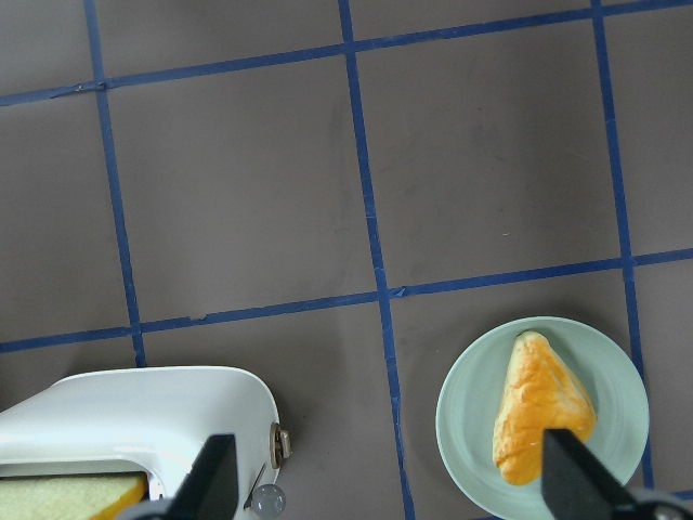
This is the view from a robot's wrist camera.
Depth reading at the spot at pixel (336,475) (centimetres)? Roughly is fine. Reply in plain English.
The image puts the spot at pixel (336,475) at a depth of 50 cm.
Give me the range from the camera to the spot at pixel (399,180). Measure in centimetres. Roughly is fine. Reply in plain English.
The range from the camera to the spot at pixel (399,180) is 48 cm.
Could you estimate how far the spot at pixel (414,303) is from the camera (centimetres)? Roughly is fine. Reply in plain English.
Measured from the camera, the spot at pixel (414,303) is 49 cm away.
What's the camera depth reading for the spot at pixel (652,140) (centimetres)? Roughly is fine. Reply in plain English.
Measured from the camera, the spot at pixel (652,140) is 47 cm away.
